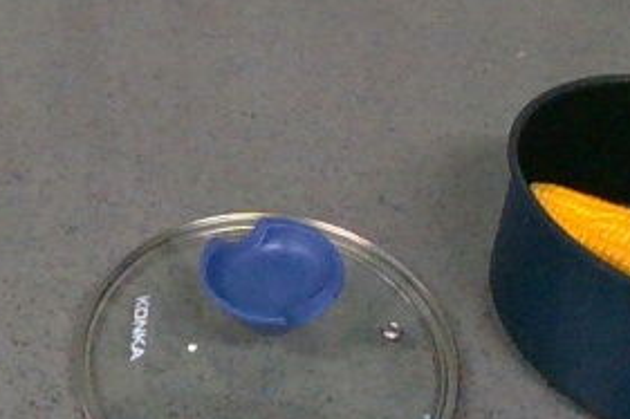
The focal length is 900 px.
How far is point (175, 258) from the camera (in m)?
0.45
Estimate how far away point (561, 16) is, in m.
0.69
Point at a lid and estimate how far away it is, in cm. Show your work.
Position in the image: (267, 368)
Edge pixels: (77, 367), (456, 367)
Apparent size = 456 - 77 = 379 px
Actual size ≈ 16.6 cm
Distance from the camera = focal length · actual size / apparent size = 900 · 16.6 / 379 = 39.4 cm
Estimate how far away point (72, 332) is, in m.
0.41
